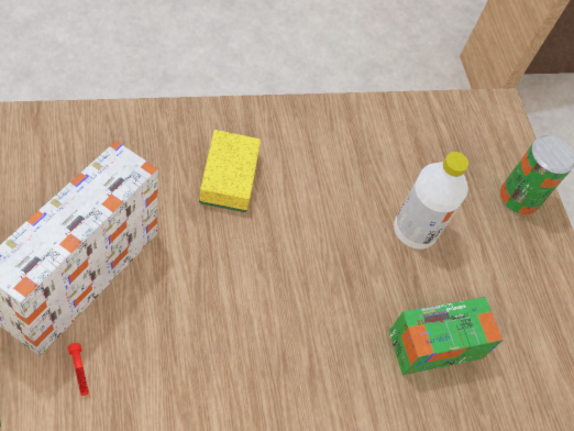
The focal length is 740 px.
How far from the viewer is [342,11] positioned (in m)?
2.601

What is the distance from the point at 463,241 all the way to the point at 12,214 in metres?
0.628

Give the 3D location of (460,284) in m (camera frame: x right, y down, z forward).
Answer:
(0.247, 0.098, 1.043)

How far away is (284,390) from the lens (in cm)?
92.4

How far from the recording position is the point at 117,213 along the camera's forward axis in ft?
2.787

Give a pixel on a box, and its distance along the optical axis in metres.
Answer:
(72,247), 0.807 metres

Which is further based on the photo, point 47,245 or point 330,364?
point 330,364

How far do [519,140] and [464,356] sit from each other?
1.386 ft

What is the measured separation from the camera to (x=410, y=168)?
3.726 ft

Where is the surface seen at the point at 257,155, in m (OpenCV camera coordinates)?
(-0.041, -0.085, 1.057)

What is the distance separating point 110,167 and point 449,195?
424mm

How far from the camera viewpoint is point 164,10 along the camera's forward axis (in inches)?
97.14

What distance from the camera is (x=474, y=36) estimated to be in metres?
2.461

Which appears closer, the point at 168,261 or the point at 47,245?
the point at 47,245

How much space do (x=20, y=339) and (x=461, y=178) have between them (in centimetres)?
57.9

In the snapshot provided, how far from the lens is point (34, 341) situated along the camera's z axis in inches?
33.84

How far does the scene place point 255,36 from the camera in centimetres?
247.3
